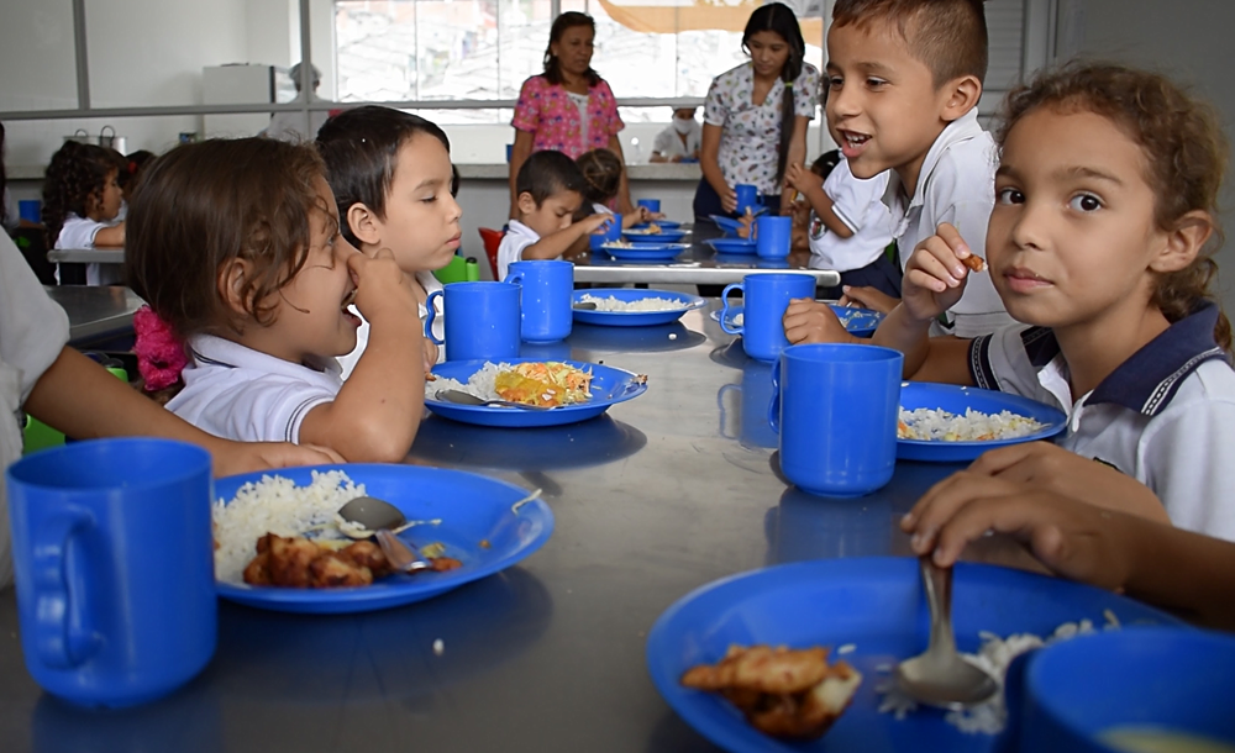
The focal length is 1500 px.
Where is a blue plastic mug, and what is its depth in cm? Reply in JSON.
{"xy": [836, 416], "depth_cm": 91.0}
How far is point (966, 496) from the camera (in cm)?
77.3
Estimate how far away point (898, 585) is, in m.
0.741
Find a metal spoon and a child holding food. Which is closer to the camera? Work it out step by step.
Metal spoon: pixel (942, 654), depth ≈ 69.7 cm
Child holding food: pixel (274, 301), depth ≈ 112.8 cm
Depths: 69.7 < 112.8
Closer to the camera: metal spoon
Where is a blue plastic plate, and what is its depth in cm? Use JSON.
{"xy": [862, 624], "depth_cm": 73.3}
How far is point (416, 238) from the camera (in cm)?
159.9
